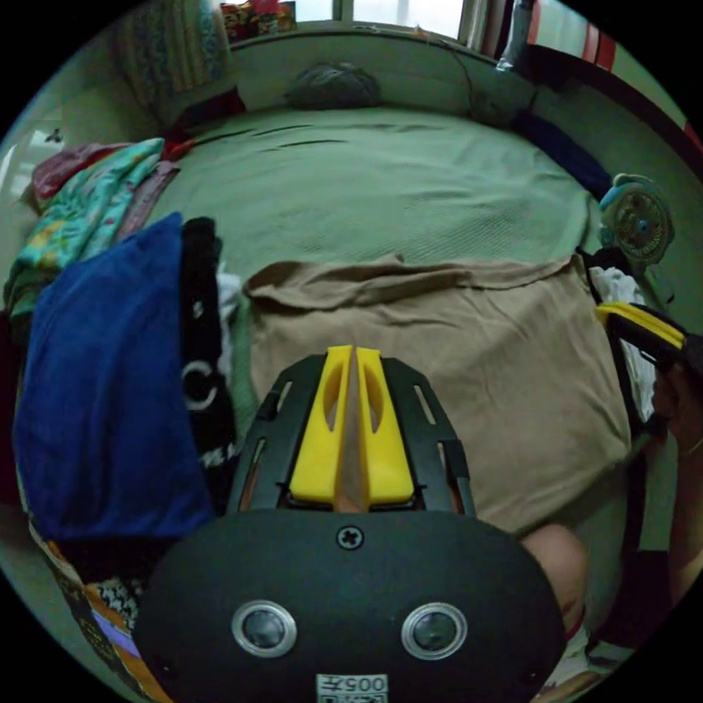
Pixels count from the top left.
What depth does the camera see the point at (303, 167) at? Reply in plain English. Close to 52.8 centimeters.
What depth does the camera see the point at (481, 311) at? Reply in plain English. Close to 35.0 centimeters.
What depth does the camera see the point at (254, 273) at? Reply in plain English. Close to 34.0 centimeters.
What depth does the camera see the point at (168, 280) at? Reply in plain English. Close to 21.1 centimeters.
